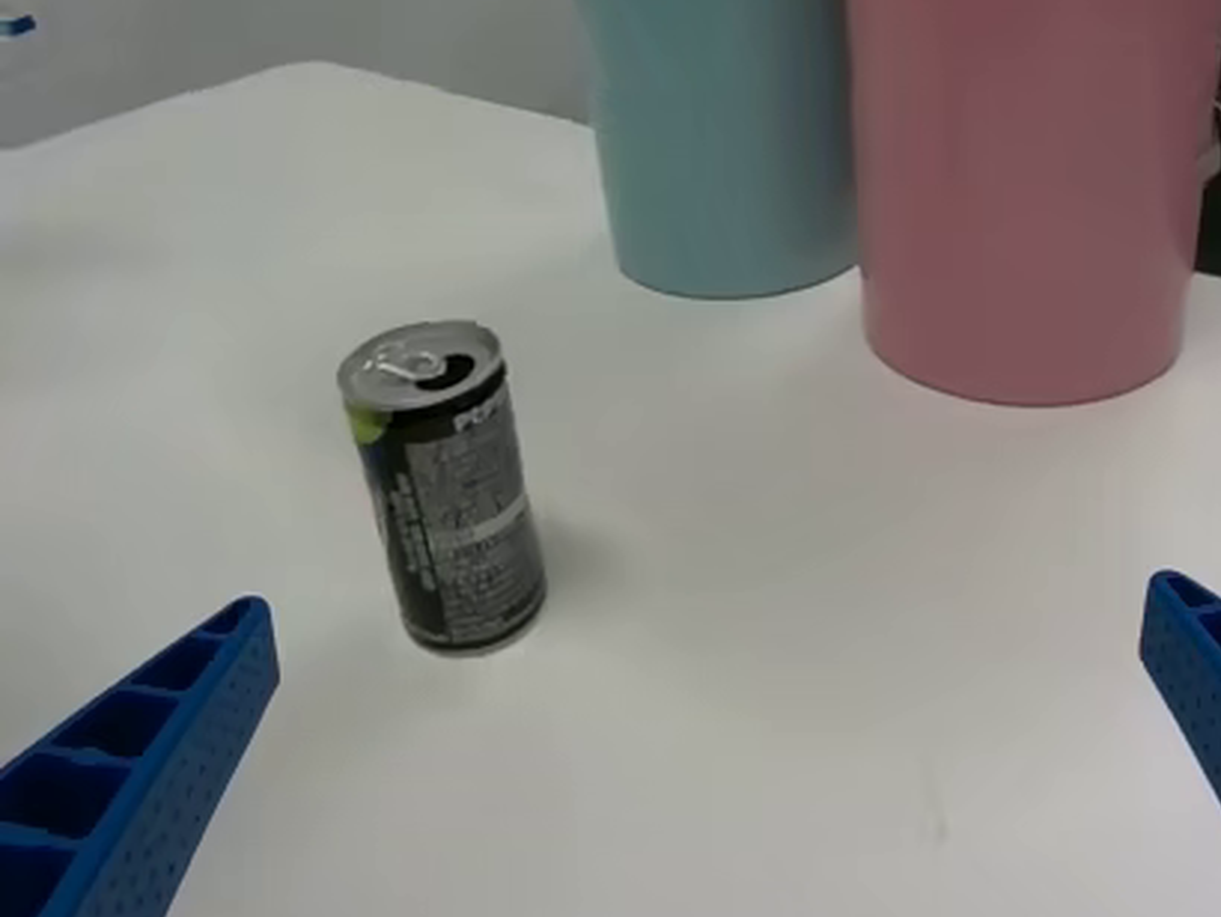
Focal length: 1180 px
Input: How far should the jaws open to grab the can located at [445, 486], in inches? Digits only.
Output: 1.9
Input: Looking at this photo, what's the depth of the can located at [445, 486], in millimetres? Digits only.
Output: 367
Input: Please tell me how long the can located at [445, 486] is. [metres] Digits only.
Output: 0.115
